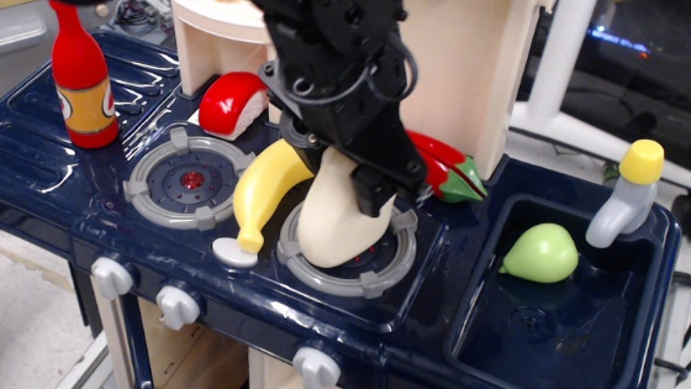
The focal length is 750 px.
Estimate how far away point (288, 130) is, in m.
0.375
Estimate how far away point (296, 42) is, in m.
0.282
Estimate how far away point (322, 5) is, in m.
0.248
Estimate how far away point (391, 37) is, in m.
0.314
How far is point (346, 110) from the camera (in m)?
0.321
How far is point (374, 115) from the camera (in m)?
0.345
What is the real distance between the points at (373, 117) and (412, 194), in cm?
4.0
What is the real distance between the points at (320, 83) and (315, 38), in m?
0.029
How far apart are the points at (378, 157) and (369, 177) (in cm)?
1.6
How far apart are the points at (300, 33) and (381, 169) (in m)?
0.093
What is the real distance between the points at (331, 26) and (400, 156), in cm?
9.2
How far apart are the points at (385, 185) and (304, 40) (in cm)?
10.4
